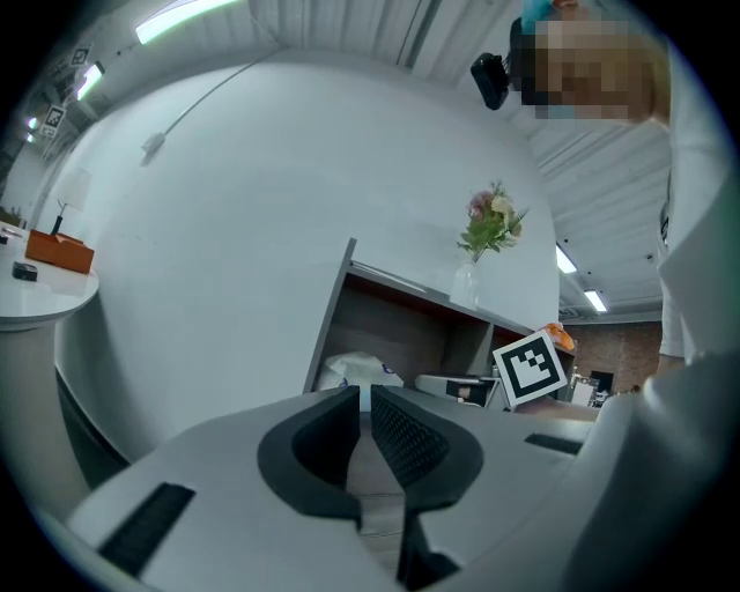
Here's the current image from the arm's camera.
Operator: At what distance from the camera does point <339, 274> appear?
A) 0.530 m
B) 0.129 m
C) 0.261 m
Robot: C) 0.261 m
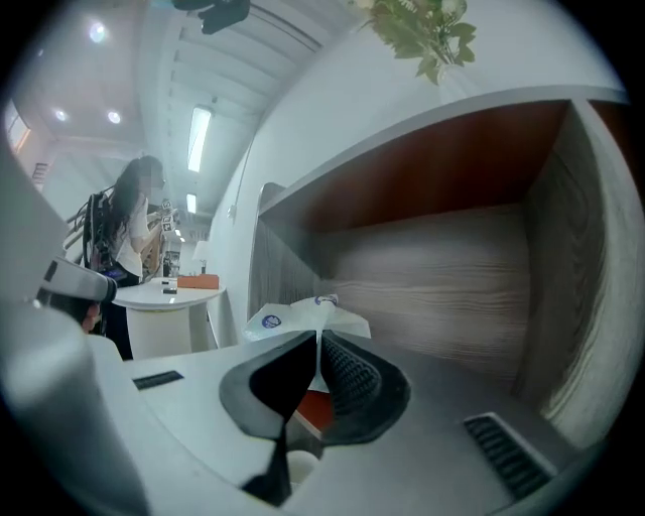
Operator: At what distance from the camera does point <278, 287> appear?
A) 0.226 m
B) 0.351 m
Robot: A) 0.226 m
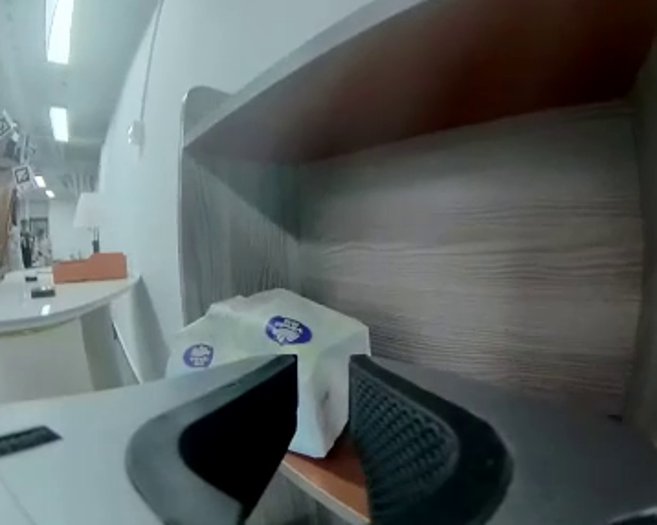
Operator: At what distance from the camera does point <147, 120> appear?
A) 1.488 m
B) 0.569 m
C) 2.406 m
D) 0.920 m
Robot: D) 0.920 m
